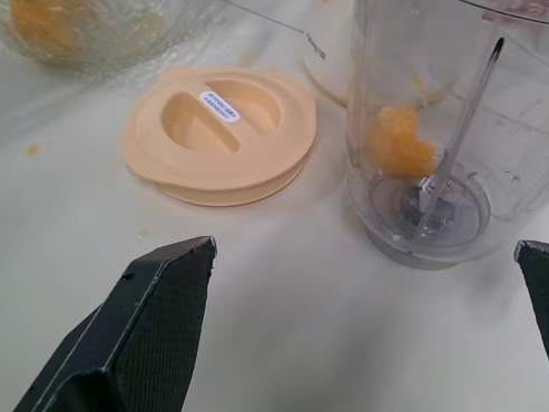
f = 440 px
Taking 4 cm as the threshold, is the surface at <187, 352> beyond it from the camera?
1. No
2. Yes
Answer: 2
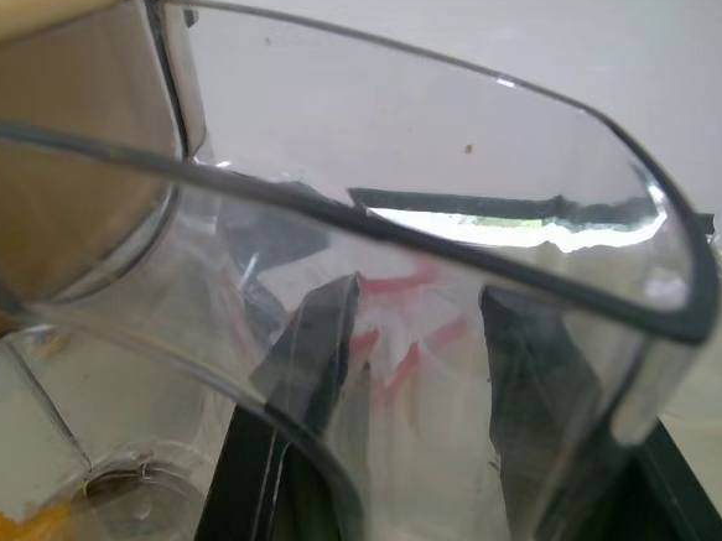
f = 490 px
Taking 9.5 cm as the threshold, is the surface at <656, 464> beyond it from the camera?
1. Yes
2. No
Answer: 2
